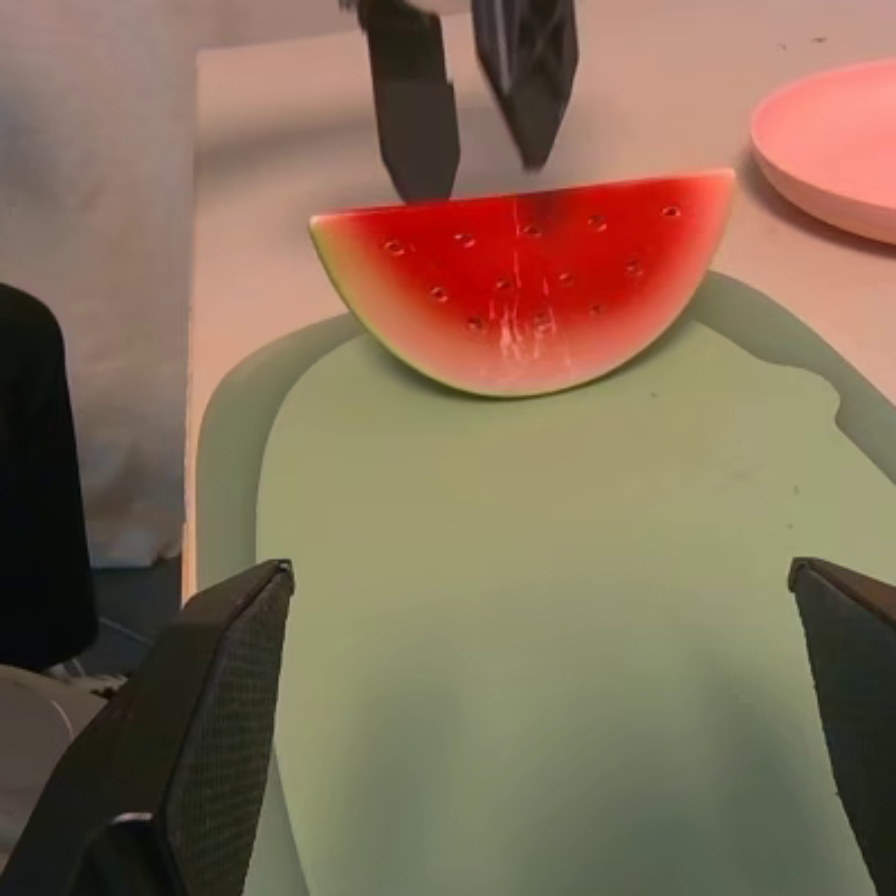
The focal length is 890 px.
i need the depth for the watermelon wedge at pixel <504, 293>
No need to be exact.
around 29 cm
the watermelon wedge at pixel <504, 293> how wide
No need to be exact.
around 6 cm
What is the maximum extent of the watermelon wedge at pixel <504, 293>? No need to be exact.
around 12 cm
